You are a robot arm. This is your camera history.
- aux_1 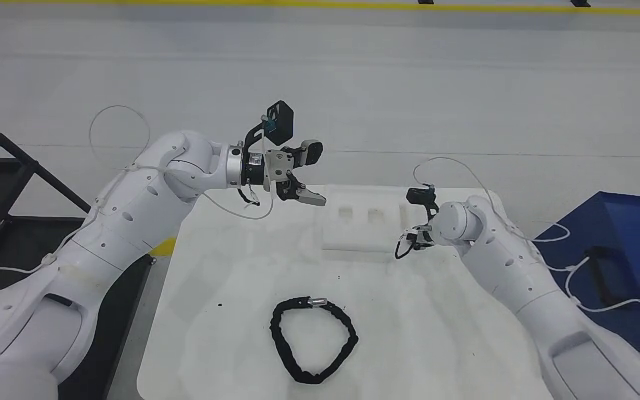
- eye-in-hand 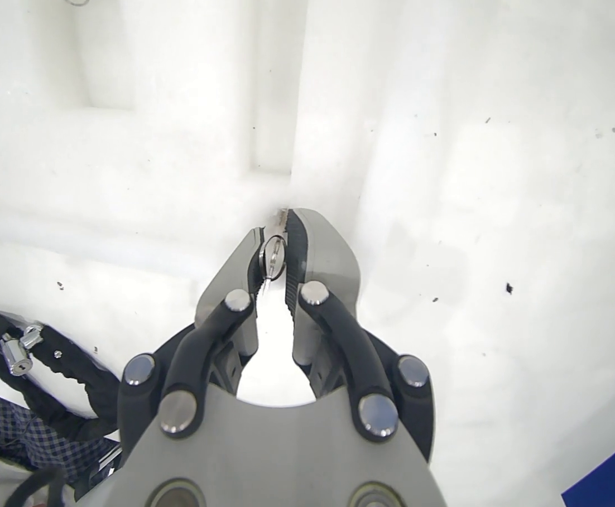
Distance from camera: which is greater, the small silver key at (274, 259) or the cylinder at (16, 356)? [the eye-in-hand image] The cylinder
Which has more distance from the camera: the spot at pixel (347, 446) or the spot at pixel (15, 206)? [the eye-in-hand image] The spot at pixel (15, 206)
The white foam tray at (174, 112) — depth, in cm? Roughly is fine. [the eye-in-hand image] 13 cm
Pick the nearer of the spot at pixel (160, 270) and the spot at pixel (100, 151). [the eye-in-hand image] The spot at pixel (100, 151)
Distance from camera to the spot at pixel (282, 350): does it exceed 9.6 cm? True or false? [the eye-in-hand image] True
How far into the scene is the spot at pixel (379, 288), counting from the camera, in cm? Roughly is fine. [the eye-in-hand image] 18 cm
